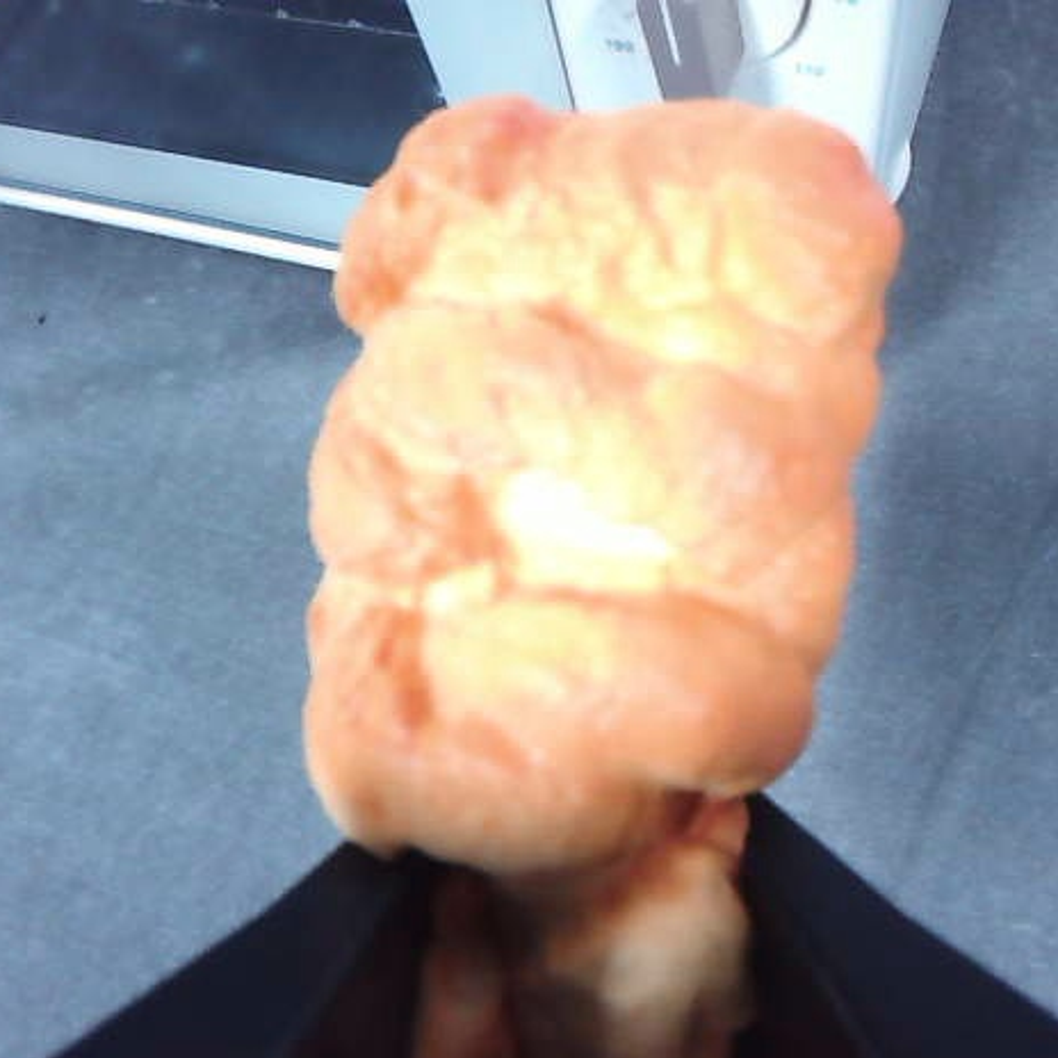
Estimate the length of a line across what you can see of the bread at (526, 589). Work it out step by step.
Actual size ≈ 4.5 cm
Edge pixels: (319, 559), (836, 636)
Apparent size = √((836 - 319)² + (636 - 559)²) = 523 px
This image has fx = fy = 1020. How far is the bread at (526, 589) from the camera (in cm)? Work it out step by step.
Distance from the camera = focal length · actual size / apparent size = 1020 · 4.5 / 523 = 8.8 cm
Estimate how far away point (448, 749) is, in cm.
7.9
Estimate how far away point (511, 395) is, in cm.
8.4
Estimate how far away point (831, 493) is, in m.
0.089
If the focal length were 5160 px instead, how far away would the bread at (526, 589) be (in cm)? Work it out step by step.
Distance from the camera = focal length · actual size / apparent size = 5160 · 4.5 / 523 = 44.4 cm
